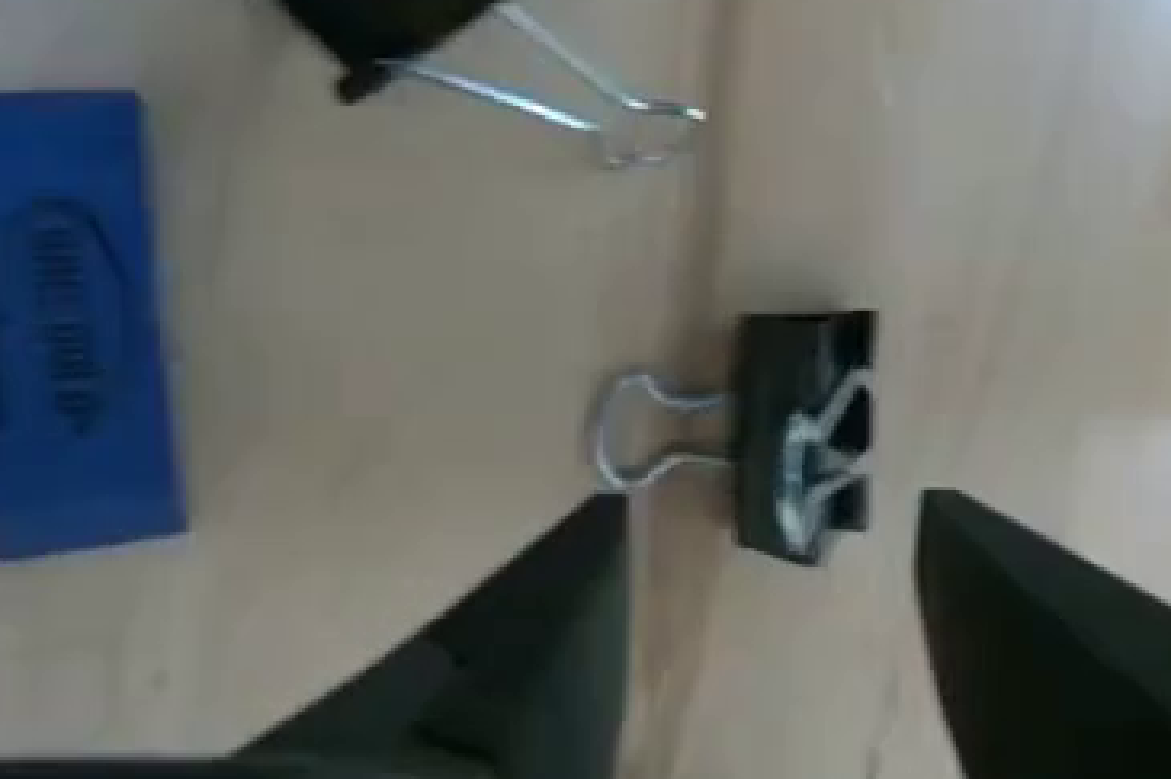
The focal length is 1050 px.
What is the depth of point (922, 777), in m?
0.174
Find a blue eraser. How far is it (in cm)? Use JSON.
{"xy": [56, 309], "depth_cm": 11.1}
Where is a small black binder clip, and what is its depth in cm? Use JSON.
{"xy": [794, 434], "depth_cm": 14.2}
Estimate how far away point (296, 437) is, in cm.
12.8
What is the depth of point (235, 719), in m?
0.130
